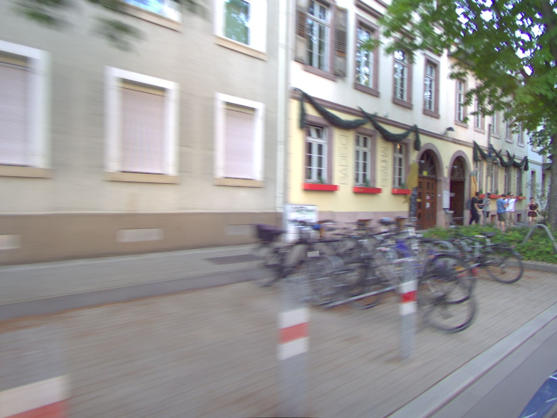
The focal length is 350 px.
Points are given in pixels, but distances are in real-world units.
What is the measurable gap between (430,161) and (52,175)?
15981 millimetres

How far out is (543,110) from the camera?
914 cm

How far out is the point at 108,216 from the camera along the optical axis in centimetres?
721

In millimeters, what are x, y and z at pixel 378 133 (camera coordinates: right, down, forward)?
(3849, -2771, 13140)

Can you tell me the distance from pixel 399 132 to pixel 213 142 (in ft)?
26.9

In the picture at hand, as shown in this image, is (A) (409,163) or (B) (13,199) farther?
(A) (409,163)

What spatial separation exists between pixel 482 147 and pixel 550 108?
11.6 m

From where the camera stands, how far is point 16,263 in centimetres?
628

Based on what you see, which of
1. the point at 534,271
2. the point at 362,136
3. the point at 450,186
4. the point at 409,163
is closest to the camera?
the point at 534,271

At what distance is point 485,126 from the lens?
1949 cm

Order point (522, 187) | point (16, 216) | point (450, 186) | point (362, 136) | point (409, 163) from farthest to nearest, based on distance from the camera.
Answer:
point (522, 187)
point (450, 186)
point (409, 163)
point (362, 136)
point (16, 216)

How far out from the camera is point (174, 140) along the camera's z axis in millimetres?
8114

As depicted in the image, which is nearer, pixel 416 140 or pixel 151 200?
pixel 151 200

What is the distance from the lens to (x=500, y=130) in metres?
21.0

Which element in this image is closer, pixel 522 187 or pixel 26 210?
pixel 26 210

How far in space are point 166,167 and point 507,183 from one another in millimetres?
22074

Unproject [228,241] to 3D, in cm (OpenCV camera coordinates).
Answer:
(-129, 81, 903)

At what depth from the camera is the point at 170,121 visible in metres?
8.04

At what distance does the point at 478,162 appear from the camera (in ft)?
64.8

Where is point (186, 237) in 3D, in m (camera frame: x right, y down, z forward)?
(-2.20, 0.64, 8.29)

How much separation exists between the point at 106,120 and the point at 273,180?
4.52m

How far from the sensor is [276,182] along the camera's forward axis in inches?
396

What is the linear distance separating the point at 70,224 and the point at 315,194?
6858 mm
